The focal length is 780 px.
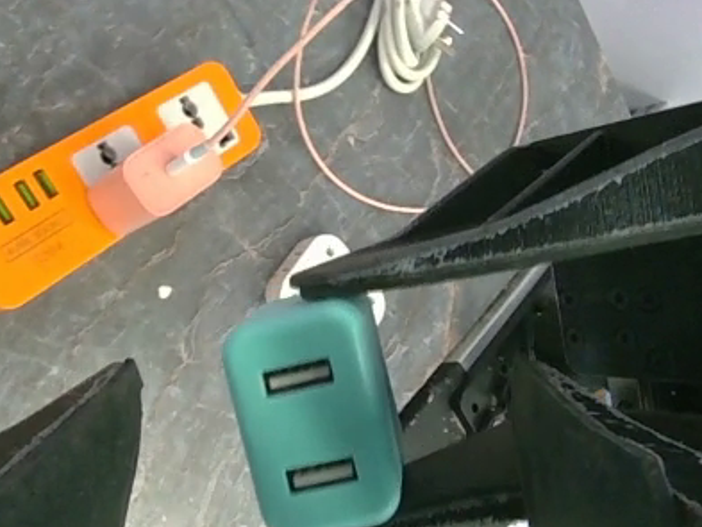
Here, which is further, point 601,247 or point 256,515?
point 256,515

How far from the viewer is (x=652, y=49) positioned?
0.703 meters

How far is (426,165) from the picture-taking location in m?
0.516

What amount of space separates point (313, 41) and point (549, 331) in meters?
0.254

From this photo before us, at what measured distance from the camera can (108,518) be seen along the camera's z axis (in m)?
0.122

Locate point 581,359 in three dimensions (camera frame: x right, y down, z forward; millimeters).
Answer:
(58, 25, 197)

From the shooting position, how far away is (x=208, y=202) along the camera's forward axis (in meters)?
0.405

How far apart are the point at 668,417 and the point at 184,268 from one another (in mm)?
277

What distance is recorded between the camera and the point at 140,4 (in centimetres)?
39.4

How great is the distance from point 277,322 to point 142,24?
0.304 metres

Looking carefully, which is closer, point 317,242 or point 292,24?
point 317,242

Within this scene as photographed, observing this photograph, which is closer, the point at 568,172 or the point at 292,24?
the point at 568,172

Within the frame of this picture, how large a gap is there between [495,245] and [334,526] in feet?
0.190

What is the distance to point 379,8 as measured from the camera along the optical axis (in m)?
0.493

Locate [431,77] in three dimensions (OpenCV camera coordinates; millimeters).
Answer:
(54, -126, 530)

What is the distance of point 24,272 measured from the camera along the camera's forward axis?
31.1cm

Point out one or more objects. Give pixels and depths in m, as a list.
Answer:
- pink adapter (142, 183): 0.301 m
- orange power strip (75, 195): 0.328 m

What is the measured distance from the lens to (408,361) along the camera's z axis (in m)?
0.484
